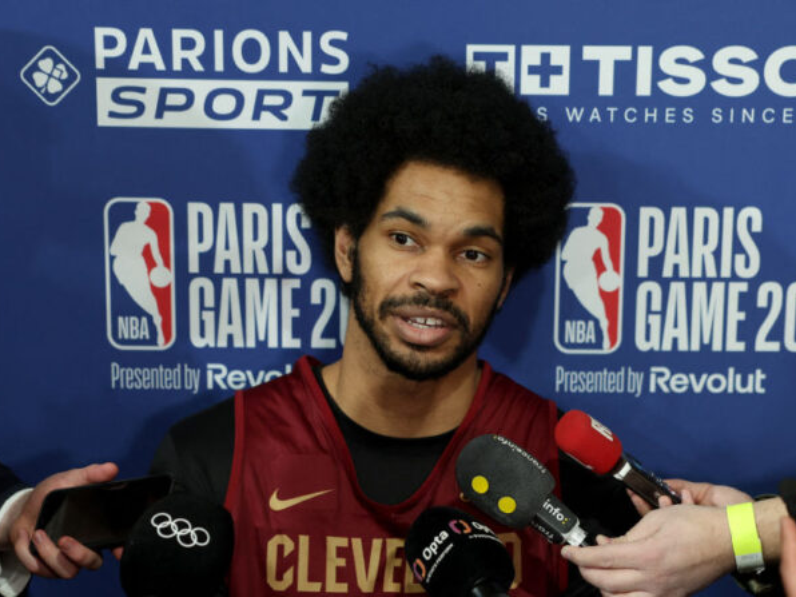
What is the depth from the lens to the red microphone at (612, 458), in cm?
247.4
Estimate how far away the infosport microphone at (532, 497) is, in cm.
245.6
